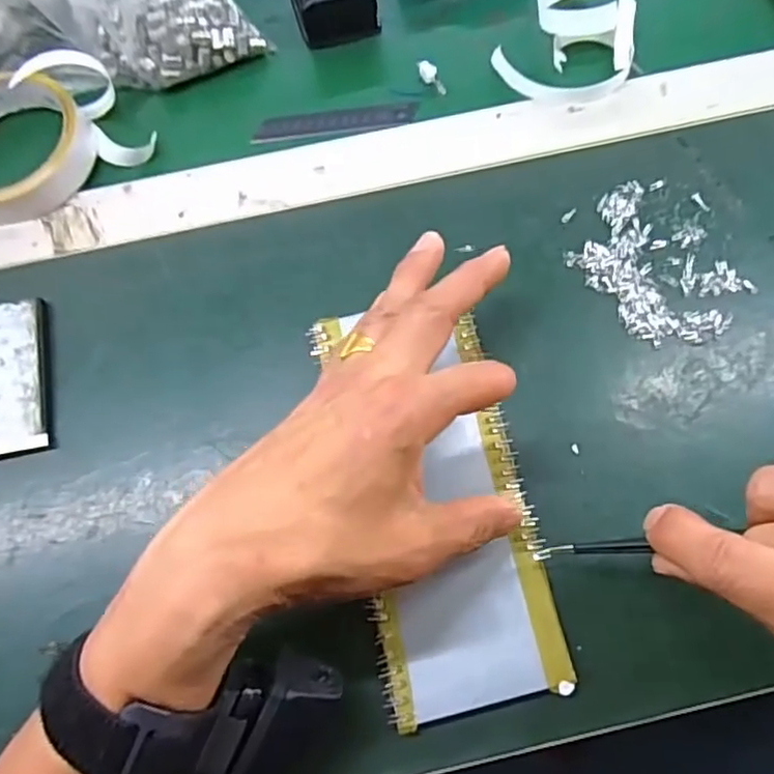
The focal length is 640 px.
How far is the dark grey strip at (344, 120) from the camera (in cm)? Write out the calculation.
Edge pixels: (255, 132), (415, 113)
Real size ≈ 9.9 cm
Apparent size = √((415 − 255)² + (132 − 113)²) = 161 px
Distance = focal length × real size ÷ apparent size = 640 × 9.9 ÷ 161 = 39.4 cm
